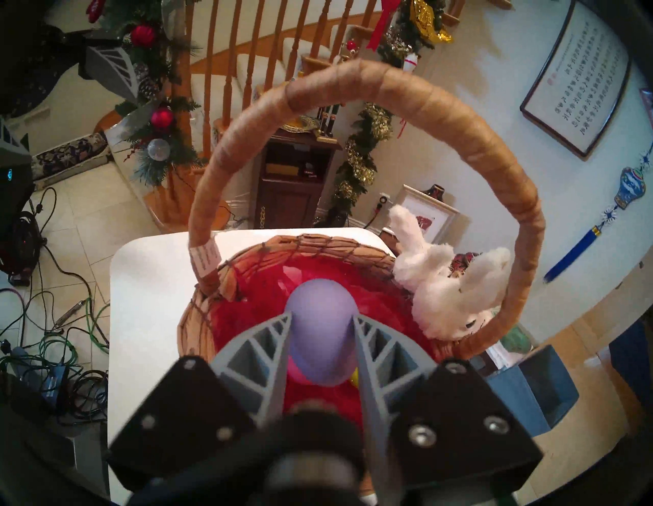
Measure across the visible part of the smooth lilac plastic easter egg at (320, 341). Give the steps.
Actual span ≈ 5.3 cm
Endpoints: (318, 385), (323, 278)
Span in pixels = sqrt((323 - 318)^2 + (385 - 278)^2) = 107 px
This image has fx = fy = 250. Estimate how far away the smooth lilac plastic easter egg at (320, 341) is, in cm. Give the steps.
Distance = focal length * actual span / span in pixels = 250 * 5.3 / 107 = 12.4 cm
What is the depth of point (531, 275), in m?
0.11
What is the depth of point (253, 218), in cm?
119.1
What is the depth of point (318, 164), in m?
1.12
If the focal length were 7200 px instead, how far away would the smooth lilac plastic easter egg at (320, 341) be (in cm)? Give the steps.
Distance = focal length * actual span / span in pixels = 7200 * 5.3 / 107 = 356.6 cm
